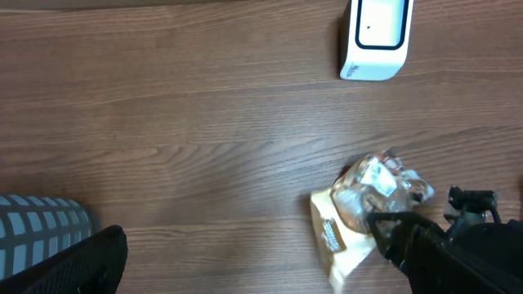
Find the left/right offset of the white label seen at x=377, y=171 relative to the tips of the gripper. A rough figure will do.
Answer:
0.15m to the right
How far in front of the end effector tip, along its axis, is the white label seen at x=377, y=171? A rough figure will do.
Answer:
approx. 0.23m
